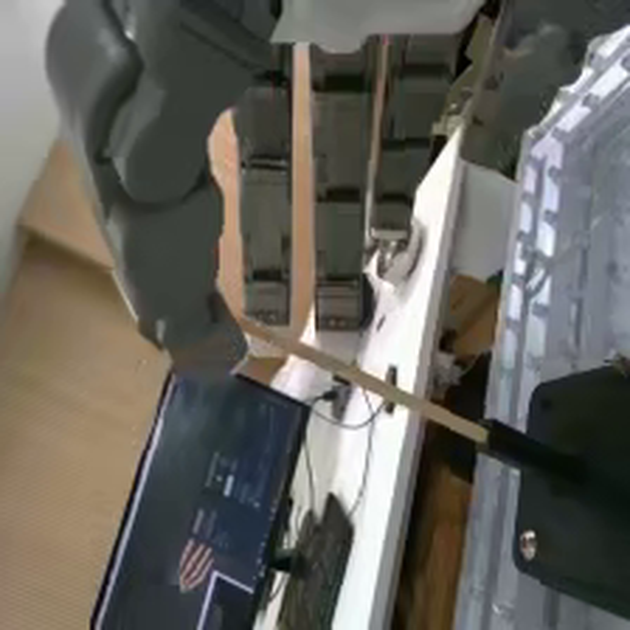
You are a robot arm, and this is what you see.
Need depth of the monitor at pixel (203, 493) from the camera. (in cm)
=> Its depth is about 82.4 cm.
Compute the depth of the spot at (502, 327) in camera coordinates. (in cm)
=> About 27.0 cm.
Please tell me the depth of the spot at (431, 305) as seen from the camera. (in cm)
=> It's 57.9 cm away.
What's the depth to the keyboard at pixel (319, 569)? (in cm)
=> The camera is 67.5 cm from the keyboard at pixel (319, 569).
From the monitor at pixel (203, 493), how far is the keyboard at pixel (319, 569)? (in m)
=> ~0.293 m
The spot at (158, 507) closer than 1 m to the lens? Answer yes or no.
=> yes
